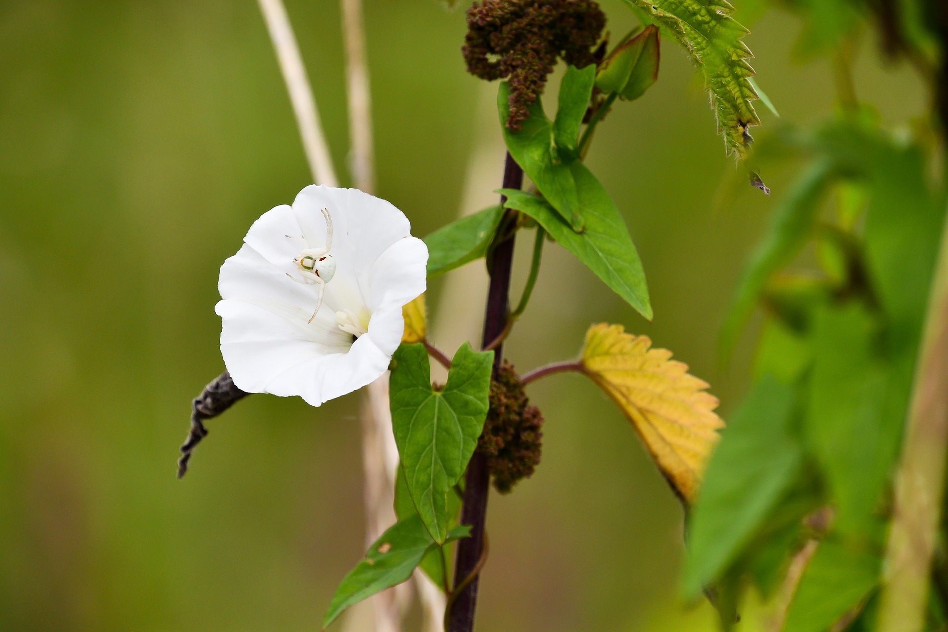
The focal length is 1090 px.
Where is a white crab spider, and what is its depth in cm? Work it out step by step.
Position in the image: (317, 264)
Endpoints: (307, 322), (326, 209)
Size in the image = √((326 - 307)² + (322 - 209)²) = 115 px
True size ≈ 2.4 cm
Depth = focal length × true size / size in the image = 1090 × 2.4 / 115 = 22.7 cm
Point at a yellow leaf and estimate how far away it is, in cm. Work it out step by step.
Position in the image: (656, 401)
Endpoints: (599, 325), (703, 467)
Size in the image = √((703 - 599)² + (467 - 325)²) = 176 px
True size ≈ 3.8 cm
Depth = focal length × true size / size in the image = 1090 × 3.8 / 176 = 23.5 cm
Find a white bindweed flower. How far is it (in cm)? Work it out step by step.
Position in the image: (319, 294)
Endpoints: (247, 390), (389, 203)
Size in the image = √((389 - 247)² + (390 - 203)²) = 235 px
True size ≈ 5.0 cm
Depth = focal length × true size / size in the image = 1090 × 5.0 / 235 = 23.2 cm
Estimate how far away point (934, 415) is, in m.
0.141
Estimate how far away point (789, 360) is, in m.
0.156
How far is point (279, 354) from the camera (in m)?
0.229
